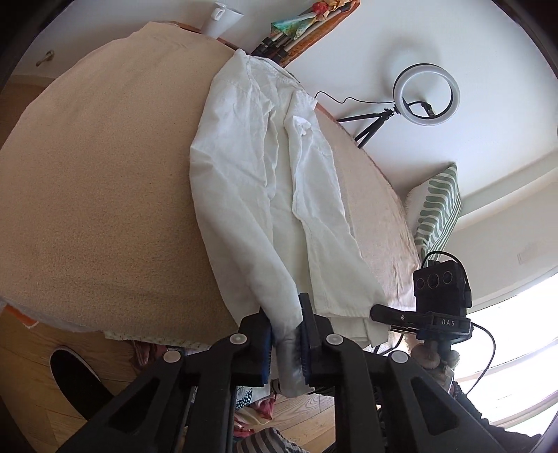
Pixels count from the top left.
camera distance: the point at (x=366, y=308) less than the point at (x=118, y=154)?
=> no
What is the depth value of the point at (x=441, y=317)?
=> 176 mm
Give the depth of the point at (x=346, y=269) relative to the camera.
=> 233 mm
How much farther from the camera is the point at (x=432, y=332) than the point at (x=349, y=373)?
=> 132 mm
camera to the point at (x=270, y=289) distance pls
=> 99 mm
